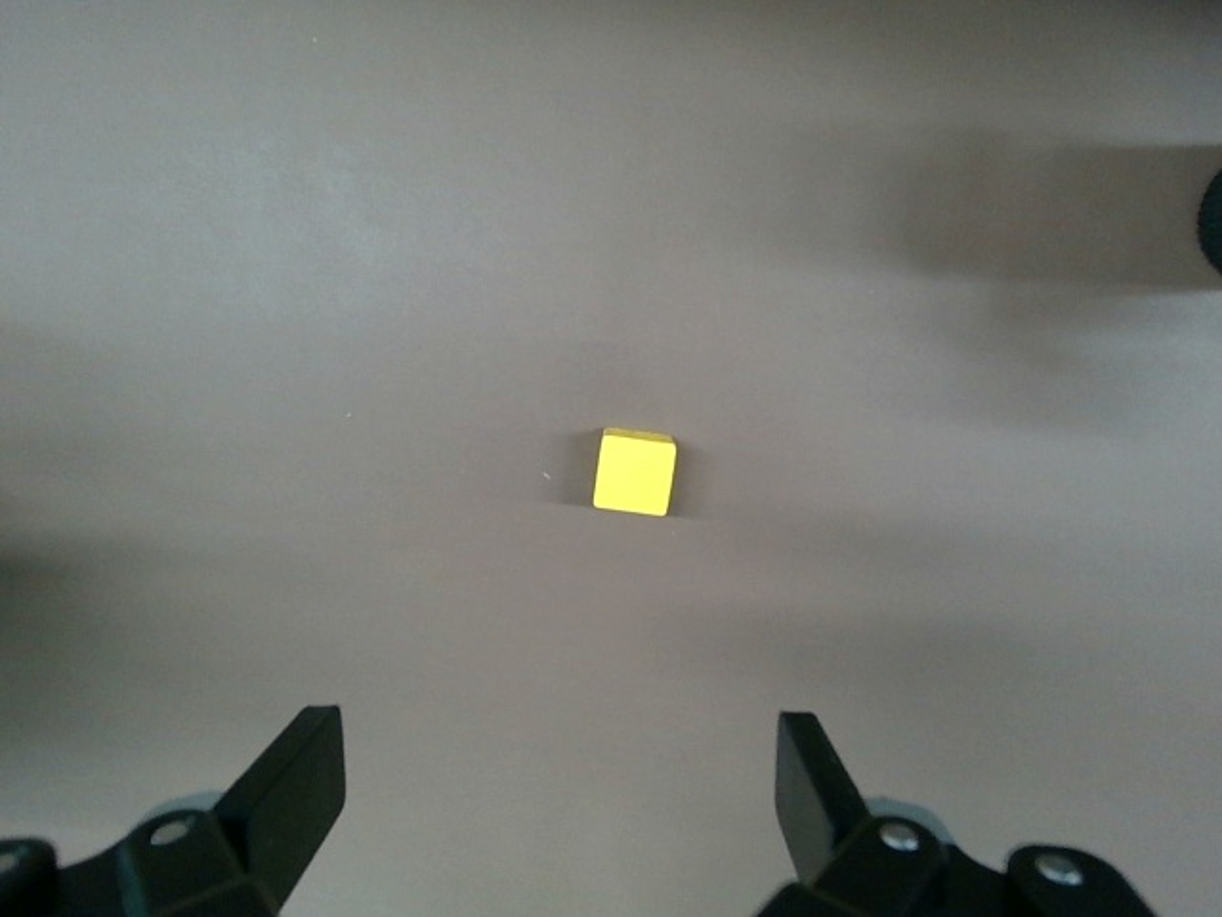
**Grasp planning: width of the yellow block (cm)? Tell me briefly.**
About 5.0 cm, judging by the image.

